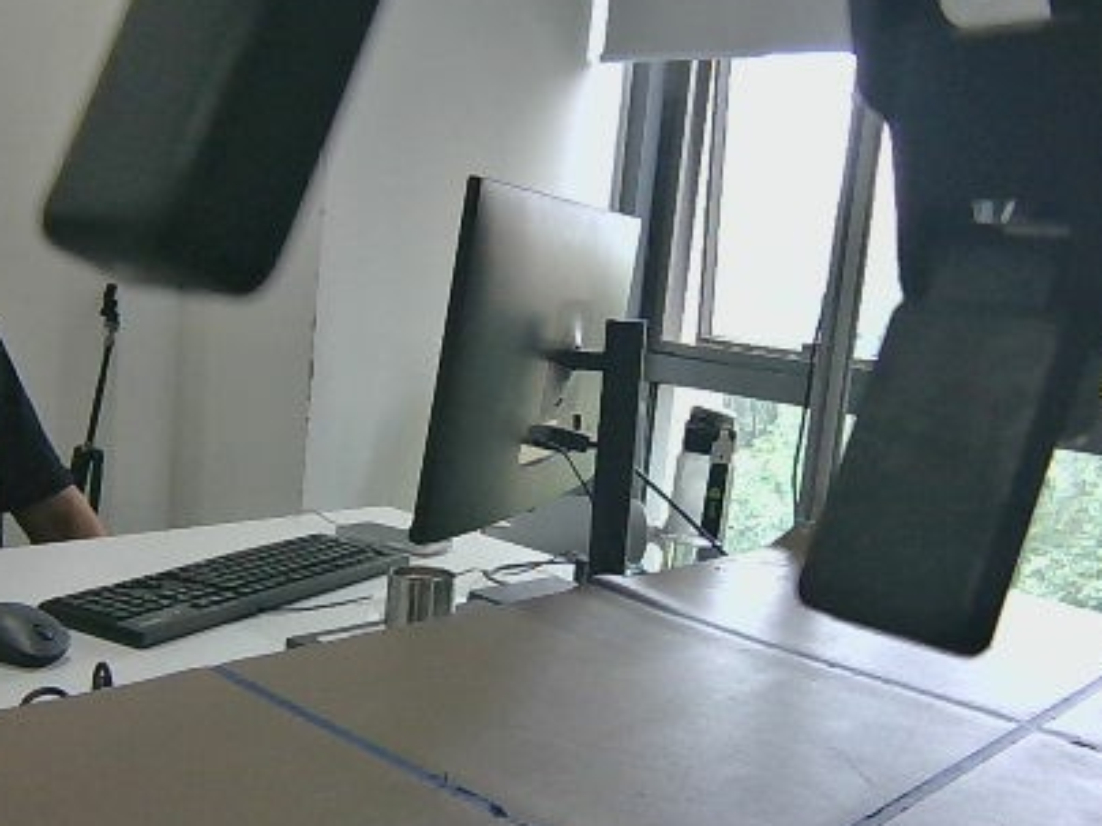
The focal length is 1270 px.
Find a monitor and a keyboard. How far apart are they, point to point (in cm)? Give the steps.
Monitor: at (541, 339), depth ~ 123.4 cm
Keyboard: at (145, 612), depth ~ 121.3 cm
Difference in the image plane ~ 46.1 cm
Depth difference = 123.4 - 121.3 = 2.1 cm
Distance = sqrt(difference in the image plane**2 + depth difference**2) = sqrt(46.1**2 + 2.1**2) = 46.1 cm
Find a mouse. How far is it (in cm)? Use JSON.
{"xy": [15, 633], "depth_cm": 110.1}
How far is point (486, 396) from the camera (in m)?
1.140
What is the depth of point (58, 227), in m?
0.217
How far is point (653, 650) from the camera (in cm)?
97.4
